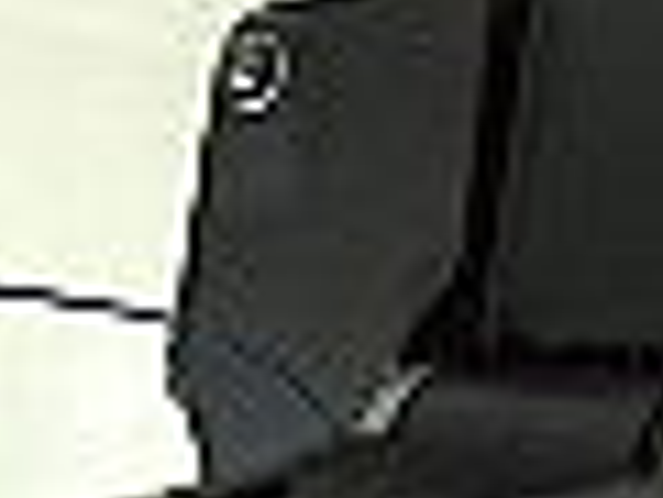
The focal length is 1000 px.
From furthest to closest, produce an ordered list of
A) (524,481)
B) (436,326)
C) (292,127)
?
(292,127) > (436,326) > (524,481)

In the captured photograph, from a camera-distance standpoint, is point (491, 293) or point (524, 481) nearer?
point (524, 481)

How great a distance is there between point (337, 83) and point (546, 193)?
0.16 meters

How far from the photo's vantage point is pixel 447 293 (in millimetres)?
556

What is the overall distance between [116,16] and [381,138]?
713 millimetres

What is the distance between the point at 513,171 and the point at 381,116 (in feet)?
0.30

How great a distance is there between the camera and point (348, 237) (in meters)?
0.61

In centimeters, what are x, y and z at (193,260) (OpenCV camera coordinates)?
(-8.7, 0.6, 70.2)

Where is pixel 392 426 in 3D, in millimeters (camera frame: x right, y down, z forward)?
(28, 77, 453)

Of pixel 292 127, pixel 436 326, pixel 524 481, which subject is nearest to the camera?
pixel 524 481

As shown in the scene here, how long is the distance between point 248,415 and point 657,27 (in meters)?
0.34

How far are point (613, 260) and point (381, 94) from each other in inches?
7.18

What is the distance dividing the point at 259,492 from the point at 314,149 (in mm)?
318

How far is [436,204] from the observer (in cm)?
57.1

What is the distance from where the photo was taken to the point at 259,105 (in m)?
0.68

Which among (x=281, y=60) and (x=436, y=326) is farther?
(x=281, y=60)

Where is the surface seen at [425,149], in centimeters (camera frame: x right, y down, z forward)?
(5.4, -5.8, 58.5)

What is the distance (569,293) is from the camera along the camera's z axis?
21.11 inches

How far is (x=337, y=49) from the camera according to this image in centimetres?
64.6

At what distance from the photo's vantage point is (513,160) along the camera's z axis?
57.5 cm

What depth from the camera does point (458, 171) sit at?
0.56m

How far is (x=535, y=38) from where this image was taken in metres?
0.59
